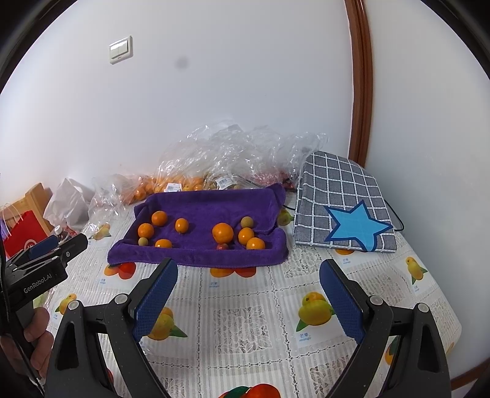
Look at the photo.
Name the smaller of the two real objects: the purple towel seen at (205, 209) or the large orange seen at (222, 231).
large orange
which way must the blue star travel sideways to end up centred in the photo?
left
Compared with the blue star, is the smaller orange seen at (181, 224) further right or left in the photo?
left
